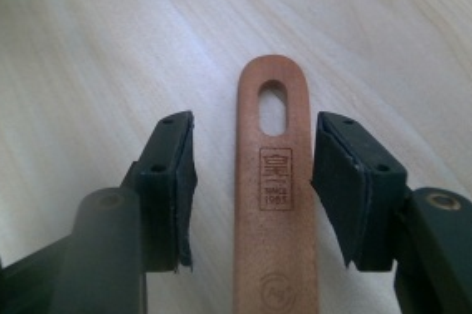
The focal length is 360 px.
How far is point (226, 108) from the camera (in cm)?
13.0
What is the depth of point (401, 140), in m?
0.12
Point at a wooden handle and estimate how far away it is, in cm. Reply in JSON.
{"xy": [275, 211], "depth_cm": 11.2}
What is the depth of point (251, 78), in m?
0.13
